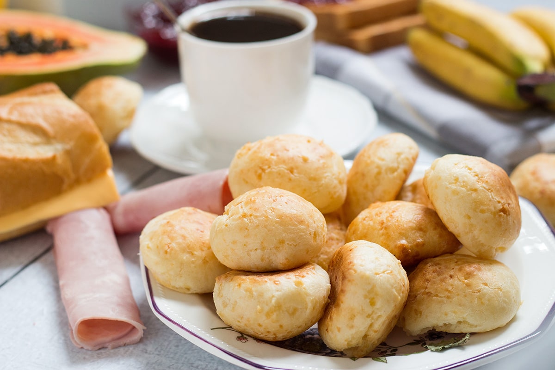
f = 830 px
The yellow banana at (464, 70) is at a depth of 596 mm.
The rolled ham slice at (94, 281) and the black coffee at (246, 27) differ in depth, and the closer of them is the rolled ham slice.
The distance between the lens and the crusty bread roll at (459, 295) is 369 mm.
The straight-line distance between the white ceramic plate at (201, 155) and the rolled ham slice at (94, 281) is 142 mm.
